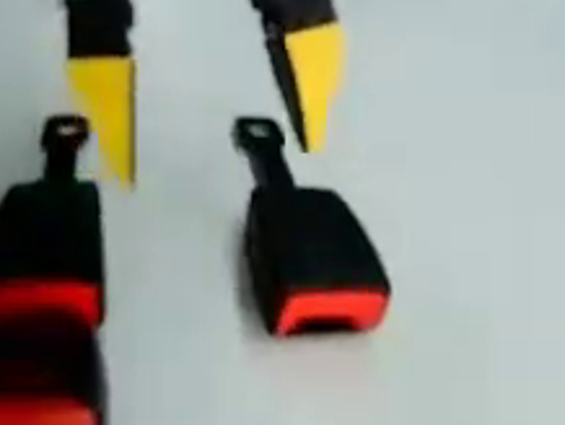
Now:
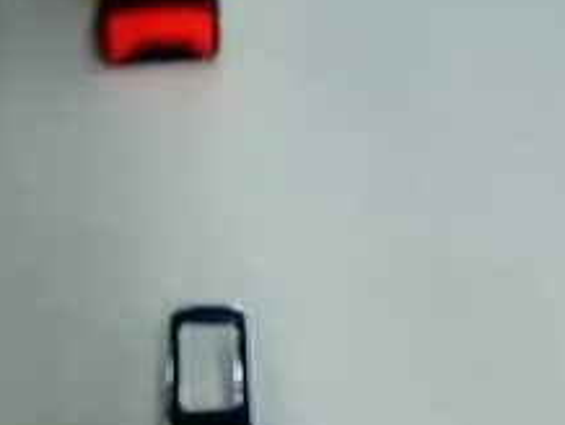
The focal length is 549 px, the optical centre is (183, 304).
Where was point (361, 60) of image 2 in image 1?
[475, 320]
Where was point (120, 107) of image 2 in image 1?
[286, 393]
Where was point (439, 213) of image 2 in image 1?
out of view
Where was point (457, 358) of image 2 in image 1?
out of view
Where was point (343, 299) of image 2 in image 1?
out of view
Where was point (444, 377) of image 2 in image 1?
out of view
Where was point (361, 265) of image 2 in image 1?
out of view
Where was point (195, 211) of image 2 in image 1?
out of view
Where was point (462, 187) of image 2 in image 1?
out of view
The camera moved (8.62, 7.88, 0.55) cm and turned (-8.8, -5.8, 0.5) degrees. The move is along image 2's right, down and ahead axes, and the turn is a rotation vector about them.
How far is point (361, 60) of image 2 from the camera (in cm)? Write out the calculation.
Same point in image 1: (475, 320)
Lens distortion: too large to triangulate
Depth ≈ 21.8 cm
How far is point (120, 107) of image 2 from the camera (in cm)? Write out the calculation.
Same point in image 1: (286, 393)
Lens distortion: too large to triangulate
Depth ≈ 20.3 cm
